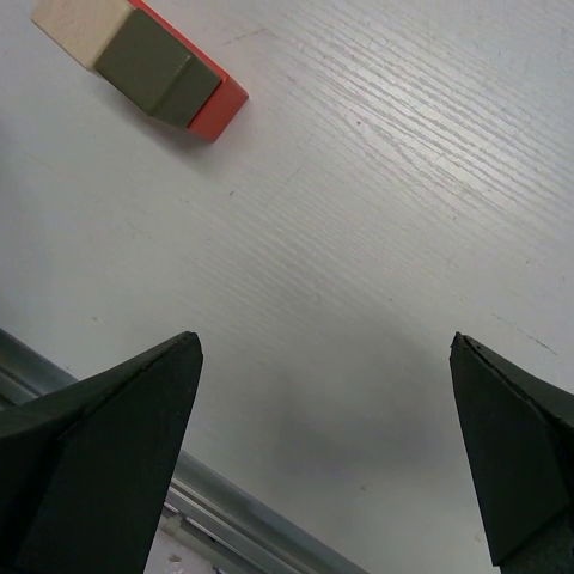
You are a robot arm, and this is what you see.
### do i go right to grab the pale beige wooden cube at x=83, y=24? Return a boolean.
false

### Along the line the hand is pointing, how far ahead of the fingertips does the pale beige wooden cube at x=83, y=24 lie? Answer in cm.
10.5

